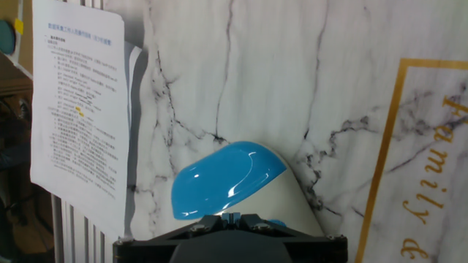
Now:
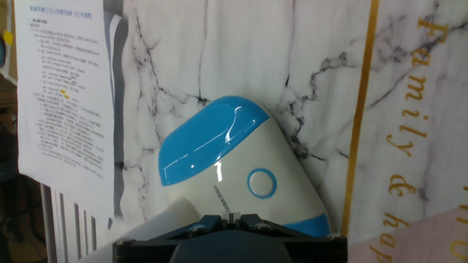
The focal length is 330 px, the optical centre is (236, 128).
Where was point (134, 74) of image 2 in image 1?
[152, 104]
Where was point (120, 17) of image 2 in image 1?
[140, 49]
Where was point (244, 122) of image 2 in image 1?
[261, 171]
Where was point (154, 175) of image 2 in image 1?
[166, 203]
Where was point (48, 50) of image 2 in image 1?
[65, 68]
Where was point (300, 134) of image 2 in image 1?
[316, 187]
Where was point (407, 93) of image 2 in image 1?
[427, 164]
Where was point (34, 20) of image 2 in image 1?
[51, 37]
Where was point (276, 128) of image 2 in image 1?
[292, 179]
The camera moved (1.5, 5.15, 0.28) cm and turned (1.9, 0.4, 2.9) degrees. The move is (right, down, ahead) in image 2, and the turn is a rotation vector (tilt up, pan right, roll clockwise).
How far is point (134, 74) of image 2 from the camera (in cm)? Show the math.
Match in image 1: (152, 104)
Lens distortion: small
Corrected for the turn = (152, 104) rotated by (-1.9, -0.4, -2.9) degrees = (149, 119)
Disparity in y = 119 - 74 = 45 px
Pixels from centre = 119 - 128 = -9 px
Depth = (focal length * move down - pixels from centre * move ahead) / disparity = (330 * 5.15 - (-9) * 0.28) / 45 = (1699.5 - (-2.52)) / 45 = 1702.02 / 45 = 37.8 cm
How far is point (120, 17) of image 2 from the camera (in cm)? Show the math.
Match in image 1: (140, 49)
Lens distortion: small
Corrected for the turn = (140, 49) rotated by (-1.9, -0.4, -2.9) degrees = (135, 65)
Disparity in y = 65 - 17 = 48 px
Pixels from centre = 65 - 128 = -63 px
Depth = (focal length * move down - pixels from centre * move ahead) / disparity = (330 * 5.15 - (-63) * 0.28) / 48 = (1699.5 - (-17.64)) / 48 = 1717.14 / 48 = 35.8 cm
